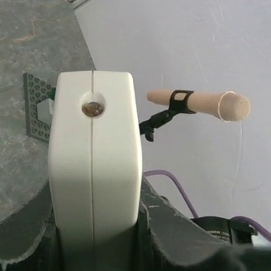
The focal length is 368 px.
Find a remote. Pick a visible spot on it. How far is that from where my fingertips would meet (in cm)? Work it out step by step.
Where the fingertips would meet: at (98, 174), depth ≈ 14.9 cm
Remote: at (94, 152), depth ≈ 7.9 cm
Ahead = object depth - fingertip depth = 7.9 - 14.9 = -7.0 cm
Right of the fingertips ≈ 0.0 cm
Down from the fingertips ≈ -1.4 cm
Straight-line distance = √(ahead² + right² + down²) = √((-7.0)² + 0.0² + (-1.4)²) = 7.1 cm
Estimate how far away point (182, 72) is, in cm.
87.9
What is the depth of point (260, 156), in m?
0.799
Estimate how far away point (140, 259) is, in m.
0.088
